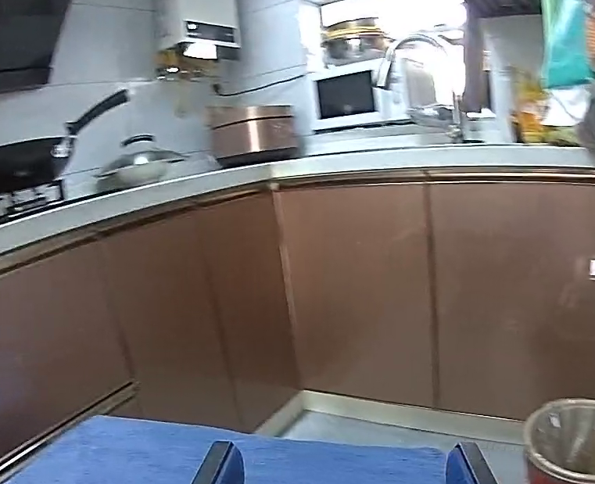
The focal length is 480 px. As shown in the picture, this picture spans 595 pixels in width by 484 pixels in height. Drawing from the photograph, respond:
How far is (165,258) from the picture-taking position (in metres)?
1.020

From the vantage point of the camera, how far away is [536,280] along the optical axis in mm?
1016

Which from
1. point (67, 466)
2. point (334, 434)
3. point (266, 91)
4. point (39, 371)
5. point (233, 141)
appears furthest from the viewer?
point (266, 91)

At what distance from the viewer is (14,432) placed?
68.6 centimetres

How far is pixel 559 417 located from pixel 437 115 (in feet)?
3.399

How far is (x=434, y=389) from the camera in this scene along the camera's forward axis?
1.220m

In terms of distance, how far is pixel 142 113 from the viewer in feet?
5.316

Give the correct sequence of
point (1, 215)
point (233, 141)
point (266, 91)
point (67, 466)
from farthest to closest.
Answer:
point (266, 91) → point (233, 141) → point (1, 215) → point (67, 466)

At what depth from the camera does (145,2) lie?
1.583 meters

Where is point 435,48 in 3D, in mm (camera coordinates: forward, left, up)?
(1515, -450, 684)

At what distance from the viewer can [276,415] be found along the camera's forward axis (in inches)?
53.28

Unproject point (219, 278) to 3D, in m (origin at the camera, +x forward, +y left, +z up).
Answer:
(1.166, 0.191, -0.087)

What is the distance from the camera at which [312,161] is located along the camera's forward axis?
1.268 meters

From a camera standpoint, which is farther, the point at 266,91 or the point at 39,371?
the point at 266,91

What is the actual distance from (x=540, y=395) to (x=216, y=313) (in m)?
0.845

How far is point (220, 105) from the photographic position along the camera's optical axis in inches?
76.73

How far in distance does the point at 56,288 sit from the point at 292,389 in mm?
848

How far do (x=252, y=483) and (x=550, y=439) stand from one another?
640 millimetres

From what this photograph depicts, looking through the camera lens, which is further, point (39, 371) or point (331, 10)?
point (331, 10)

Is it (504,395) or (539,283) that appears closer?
(539,283)

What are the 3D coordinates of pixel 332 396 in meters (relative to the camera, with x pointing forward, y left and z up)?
(1.410, -0.104, -0.467)

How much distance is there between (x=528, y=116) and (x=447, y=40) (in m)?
0.406

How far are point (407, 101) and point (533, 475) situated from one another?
4.040 feet
